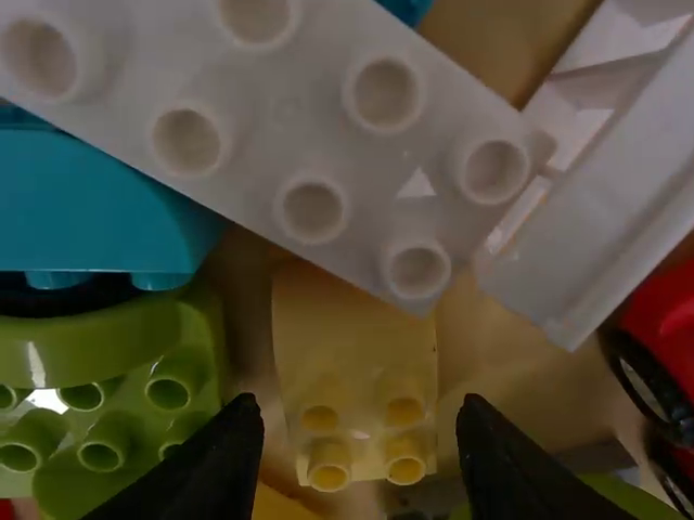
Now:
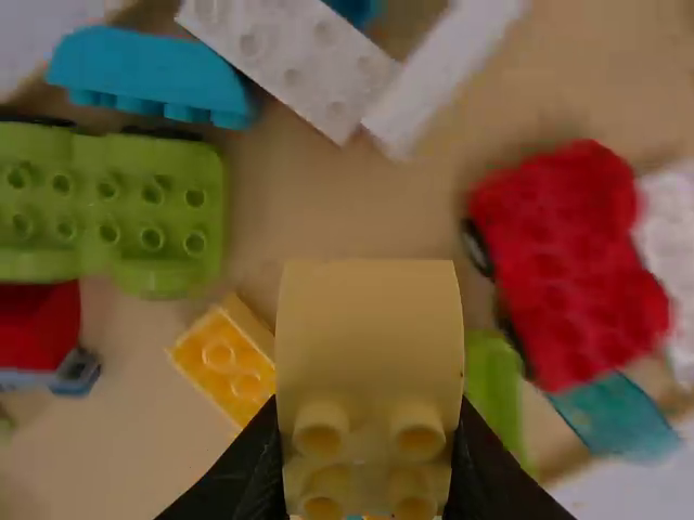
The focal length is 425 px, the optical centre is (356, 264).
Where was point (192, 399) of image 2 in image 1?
out of view
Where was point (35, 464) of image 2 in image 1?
out of view
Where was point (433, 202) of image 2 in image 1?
hidden
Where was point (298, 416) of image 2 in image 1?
moved
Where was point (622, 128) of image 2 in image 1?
out of view
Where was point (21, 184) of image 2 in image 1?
out of view
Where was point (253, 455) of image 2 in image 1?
on the gripper
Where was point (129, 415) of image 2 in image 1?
out of view
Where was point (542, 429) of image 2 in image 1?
out of view
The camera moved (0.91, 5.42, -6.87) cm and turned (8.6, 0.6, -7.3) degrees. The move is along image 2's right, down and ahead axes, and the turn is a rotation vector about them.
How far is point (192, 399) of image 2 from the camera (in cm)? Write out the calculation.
In image 1: out of view, so can't triangulate
Estimated depth ≈ 19.3 cm
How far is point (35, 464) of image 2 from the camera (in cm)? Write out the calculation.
In image 1: out of view, so can't triangulate
Estimated depth ≈ 20.4 cm
